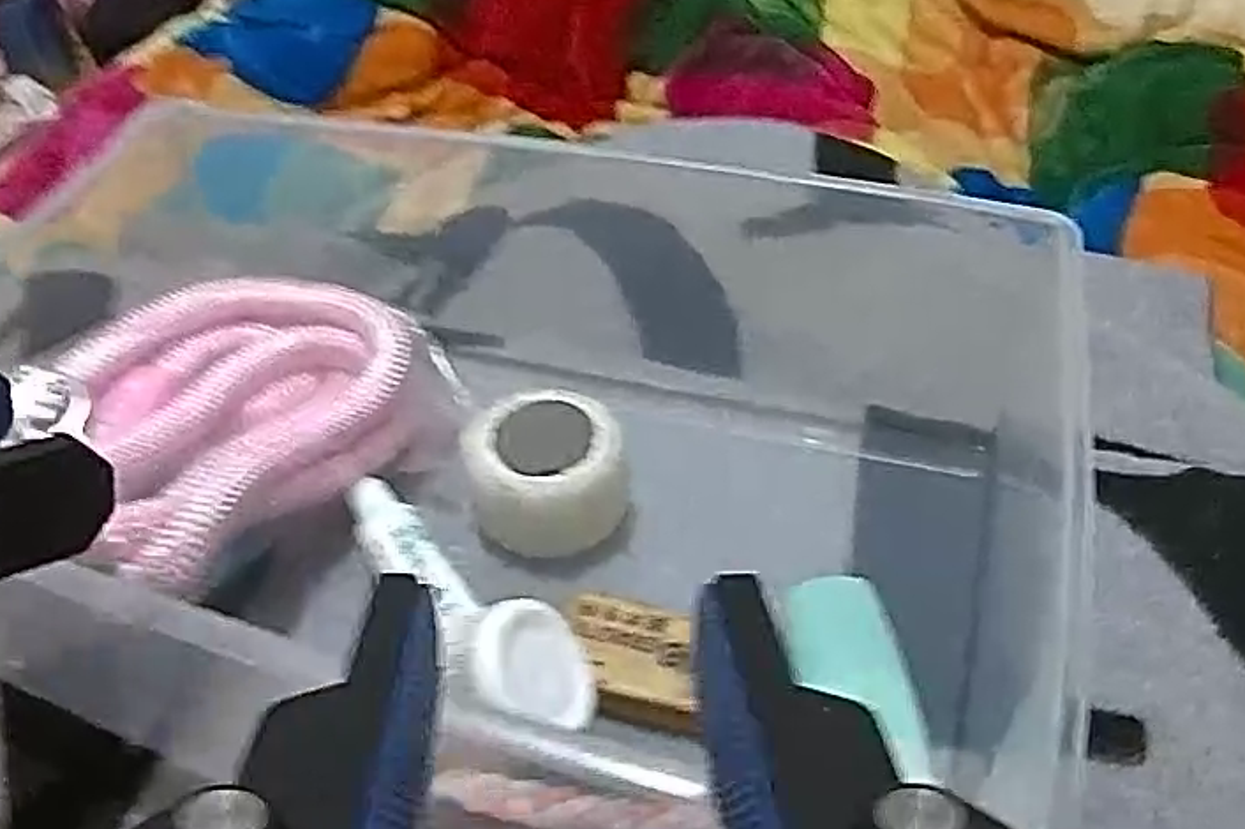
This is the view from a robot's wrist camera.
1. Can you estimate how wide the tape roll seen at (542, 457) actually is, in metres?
0.037 metres
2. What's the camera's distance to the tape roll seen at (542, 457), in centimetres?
26.3 centimetres
